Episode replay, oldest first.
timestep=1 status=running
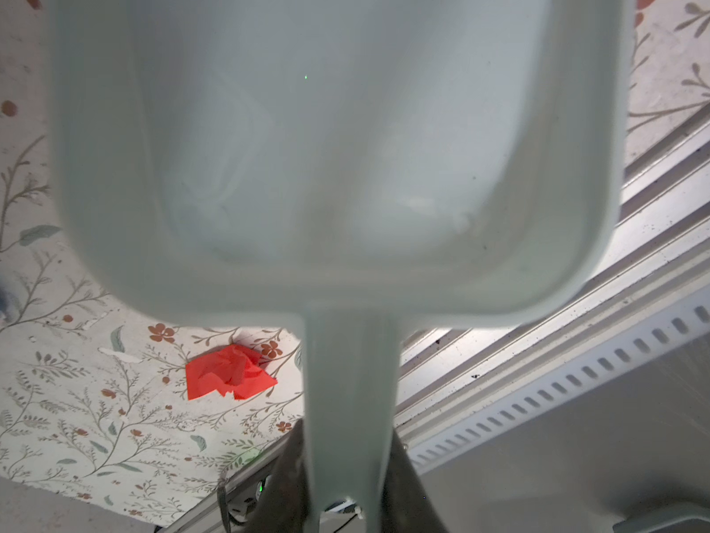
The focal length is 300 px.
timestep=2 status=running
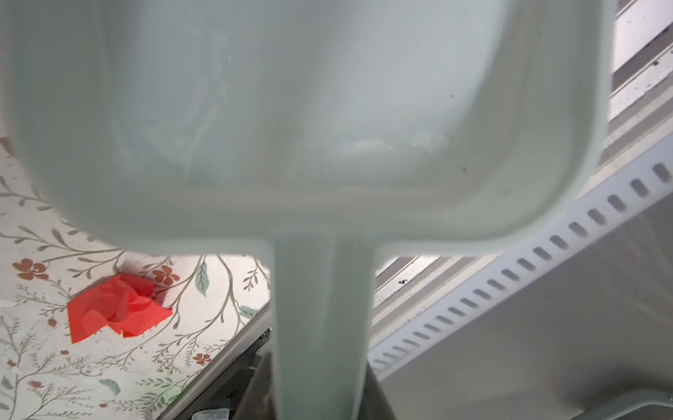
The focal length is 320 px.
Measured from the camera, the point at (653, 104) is 15 cm away.
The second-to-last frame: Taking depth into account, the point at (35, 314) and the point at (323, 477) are 25 cm apart.
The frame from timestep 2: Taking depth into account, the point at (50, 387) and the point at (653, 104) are 44 cm apart.
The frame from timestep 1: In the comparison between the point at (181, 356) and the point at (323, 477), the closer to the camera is the point at (323, 477).
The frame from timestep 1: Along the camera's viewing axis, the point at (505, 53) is 9 cm out.
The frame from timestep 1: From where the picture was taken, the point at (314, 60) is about 10 cm away.
